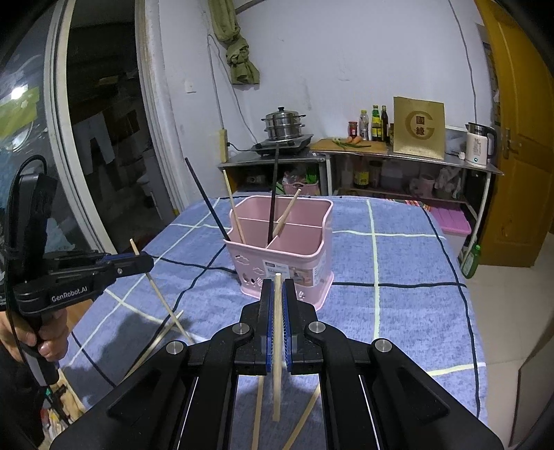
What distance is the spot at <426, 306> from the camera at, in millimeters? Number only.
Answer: 250
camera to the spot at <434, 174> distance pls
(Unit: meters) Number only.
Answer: 1.138
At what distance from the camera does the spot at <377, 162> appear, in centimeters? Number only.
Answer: 129.8
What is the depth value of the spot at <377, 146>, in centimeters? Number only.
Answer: 107.2
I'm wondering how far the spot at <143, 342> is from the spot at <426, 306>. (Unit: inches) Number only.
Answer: 18.2
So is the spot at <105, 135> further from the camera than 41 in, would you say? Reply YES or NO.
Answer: YES
